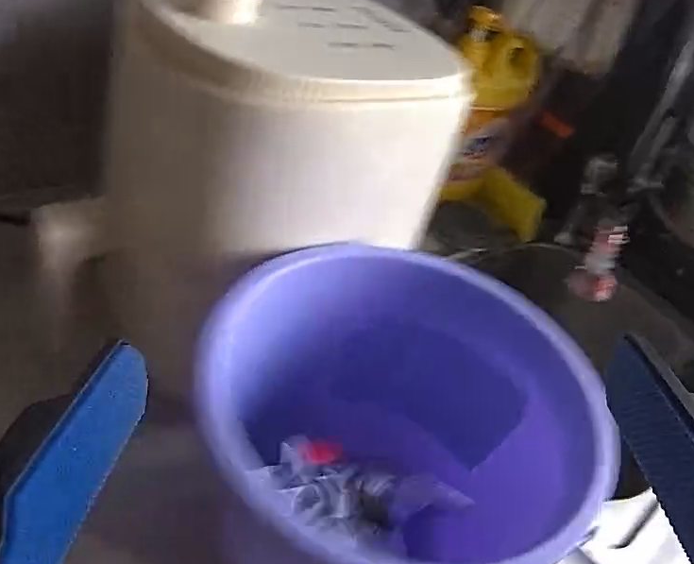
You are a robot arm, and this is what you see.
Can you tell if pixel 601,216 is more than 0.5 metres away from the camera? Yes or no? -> Yes.
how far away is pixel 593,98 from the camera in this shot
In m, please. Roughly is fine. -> Close to 0.73 metres.
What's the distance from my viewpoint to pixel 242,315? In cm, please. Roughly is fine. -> It's 26 centimetres away.
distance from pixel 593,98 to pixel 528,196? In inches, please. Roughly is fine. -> Somewhere around 8 inches.
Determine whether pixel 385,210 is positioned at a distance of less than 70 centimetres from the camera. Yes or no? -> Yes.
